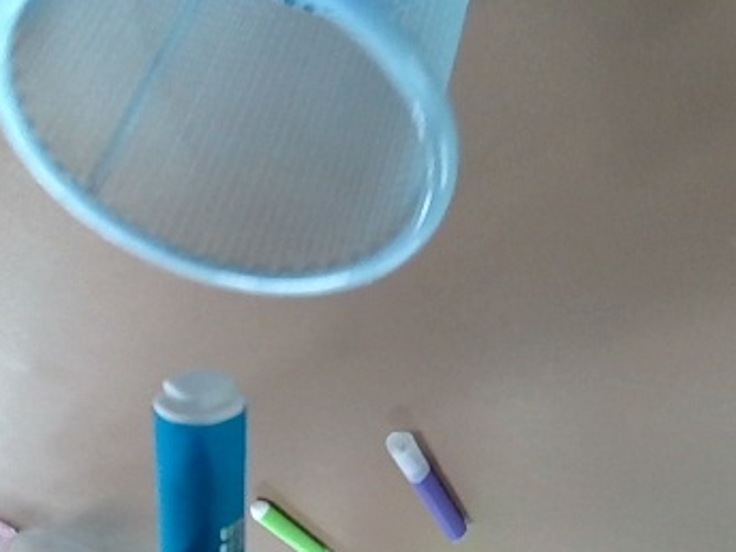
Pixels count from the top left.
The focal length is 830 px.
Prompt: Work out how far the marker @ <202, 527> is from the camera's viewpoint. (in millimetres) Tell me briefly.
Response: Measured from the camera, the marker @ <202, 527> is 129 mm away.

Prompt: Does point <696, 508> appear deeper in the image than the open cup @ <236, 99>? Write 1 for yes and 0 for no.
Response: 1

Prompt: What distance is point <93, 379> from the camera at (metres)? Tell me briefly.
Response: The distance between the lens and point <93, 379> is 0.501 m.

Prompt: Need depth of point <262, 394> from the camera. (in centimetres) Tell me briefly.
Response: Along the camera's viewing axis, point <262, 394> is 46.2 cm out.

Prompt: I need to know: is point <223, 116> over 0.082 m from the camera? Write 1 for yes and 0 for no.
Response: 1

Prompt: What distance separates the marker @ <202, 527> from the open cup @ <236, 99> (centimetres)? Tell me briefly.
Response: A straight line from the marker @ <202, 527> to the open cup @ <236, 99> would be 10.5 cm long.

